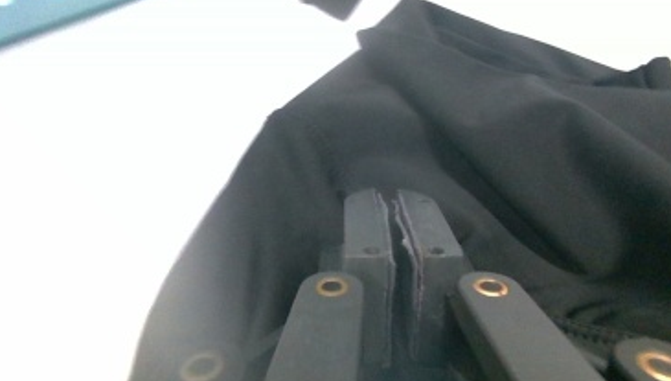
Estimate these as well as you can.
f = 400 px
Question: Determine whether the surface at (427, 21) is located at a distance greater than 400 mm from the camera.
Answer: No.

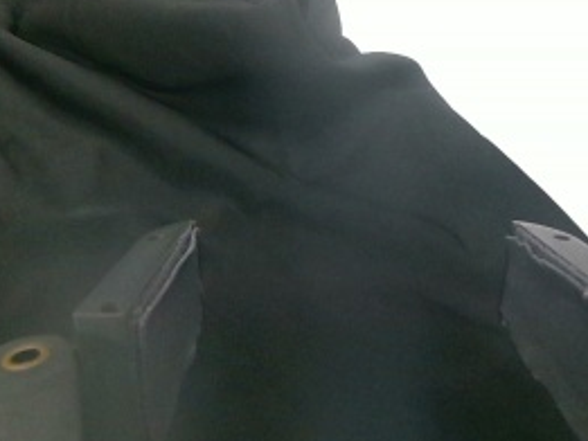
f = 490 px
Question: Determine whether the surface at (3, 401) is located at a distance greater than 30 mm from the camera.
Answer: Yes.

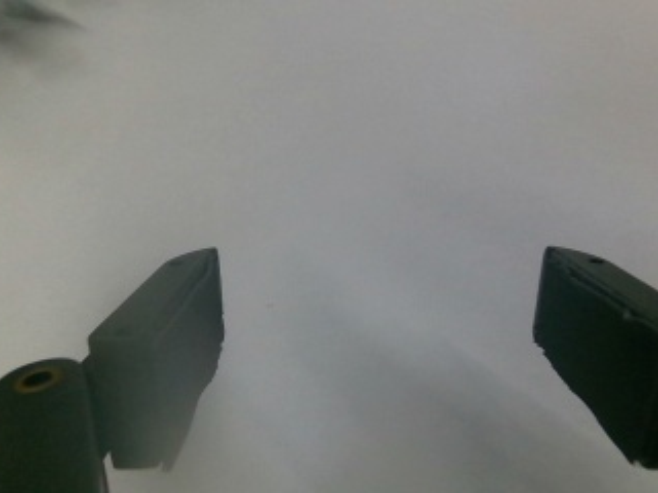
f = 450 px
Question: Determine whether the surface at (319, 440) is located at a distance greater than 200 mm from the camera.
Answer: No.

